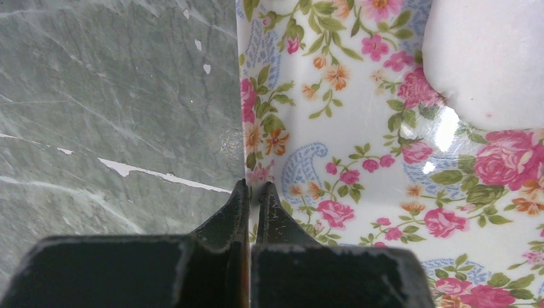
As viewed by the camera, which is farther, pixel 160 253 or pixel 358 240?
pixel 358 240

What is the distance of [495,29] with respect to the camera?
0.084 m

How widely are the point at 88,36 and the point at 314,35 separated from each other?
110 millimetres

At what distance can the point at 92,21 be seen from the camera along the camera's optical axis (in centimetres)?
13.1

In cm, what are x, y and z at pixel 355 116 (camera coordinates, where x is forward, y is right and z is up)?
(12.3, 3.7, 1.7)

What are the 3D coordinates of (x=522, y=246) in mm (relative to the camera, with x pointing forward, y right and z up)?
(135, 124, -45)

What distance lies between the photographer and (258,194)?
12.4 cm

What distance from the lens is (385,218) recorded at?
144 millimetres

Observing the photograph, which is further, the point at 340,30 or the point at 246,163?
the point at 246,163

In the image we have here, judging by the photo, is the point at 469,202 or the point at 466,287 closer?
the point at 469,202

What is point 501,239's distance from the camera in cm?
13.6

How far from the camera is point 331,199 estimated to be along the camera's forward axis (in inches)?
5.72

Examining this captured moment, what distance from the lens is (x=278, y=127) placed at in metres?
0.133

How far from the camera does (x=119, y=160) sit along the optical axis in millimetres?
170

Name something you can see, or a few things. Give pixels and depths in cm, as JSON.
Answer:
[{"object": "flowered tray", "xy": [360, 167], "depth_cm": 13.4}]

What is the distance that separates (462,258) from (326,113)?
10.8 cm

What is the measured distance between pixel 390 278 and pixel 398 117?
0.101m

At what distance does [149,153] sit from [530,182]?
19.0 centimetres
